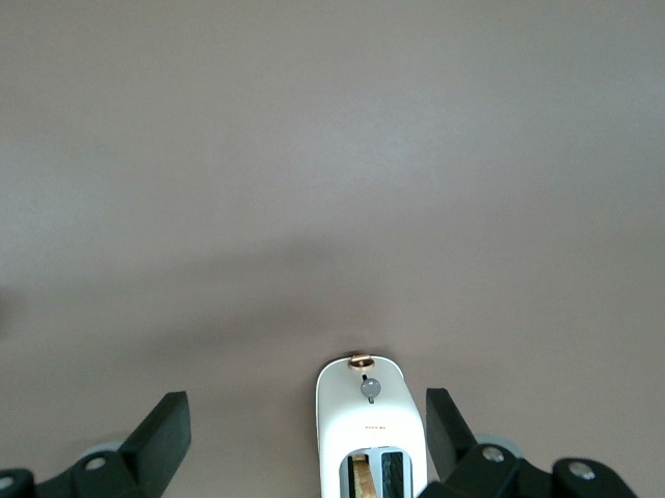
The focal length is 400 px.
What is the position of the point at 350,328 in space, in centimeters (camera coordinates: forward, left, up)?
(62.1, -2.4, -12.0)

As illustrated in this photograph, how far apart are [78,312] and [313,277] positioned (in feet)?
1.180

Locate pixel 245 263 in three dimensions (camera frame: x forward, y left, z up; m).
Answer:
(0.599, 0.133, -0.018)

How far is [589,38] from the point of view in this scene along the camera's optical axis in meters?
0.564

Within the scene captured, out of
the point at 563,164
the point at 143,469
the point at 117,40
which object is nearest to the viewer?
the point at 143,469

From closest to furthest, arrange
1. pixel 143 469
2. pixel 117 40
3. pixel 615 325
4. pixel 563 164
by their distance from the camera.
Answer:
pixel 143 469
pixel 117 40
pixel 563 164
pixel 615 325

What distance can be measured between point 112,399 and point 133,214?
0.975 feet

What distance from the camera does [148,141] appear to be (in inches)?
22.33

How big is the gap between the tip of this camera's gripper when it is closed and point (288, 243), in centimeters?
44.2

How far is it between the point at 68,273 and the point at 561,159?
752mm

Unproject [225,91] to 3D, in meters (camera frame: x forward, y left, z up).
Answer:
(0.560, 0.153, 0.223)

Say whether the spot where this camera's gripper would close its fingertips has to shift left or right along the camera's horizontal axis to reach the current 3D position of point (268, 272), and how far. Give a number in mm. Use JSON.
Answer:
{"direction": "left", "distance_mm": 89}

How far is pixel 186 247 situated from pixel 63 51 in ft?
1.024

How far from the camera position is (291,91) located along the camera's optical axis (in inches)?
22.17

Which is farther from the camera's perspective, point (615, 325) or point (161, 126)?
point (615, 325)

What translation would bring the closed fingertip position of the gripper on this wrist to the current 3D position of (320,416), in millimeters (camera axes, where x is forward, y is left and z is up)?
(387, 9, -169)

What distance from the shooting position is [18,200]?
1.885 ft

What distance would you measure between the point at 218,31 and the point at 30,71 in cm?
26.4

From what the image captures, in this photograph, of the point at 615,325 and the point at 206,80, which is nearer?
the point at 206,80

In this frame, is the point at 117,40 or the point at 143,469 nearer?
the point at 143,469

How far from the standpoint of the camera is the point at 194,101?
561 mm

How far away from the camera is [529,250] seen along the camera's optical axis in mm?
610

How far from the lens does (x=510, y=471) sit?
0.098 m

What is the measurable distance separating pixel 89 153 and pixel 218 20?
0.260 meters

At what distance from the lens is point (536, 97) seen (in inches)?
22.61

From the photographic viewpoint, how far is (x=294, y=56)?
55.6 centimetres

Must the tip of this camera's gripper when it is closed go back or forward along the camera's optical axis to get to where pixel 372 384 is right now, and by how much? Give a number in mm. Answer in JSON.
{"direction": "forward", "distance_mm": 374}
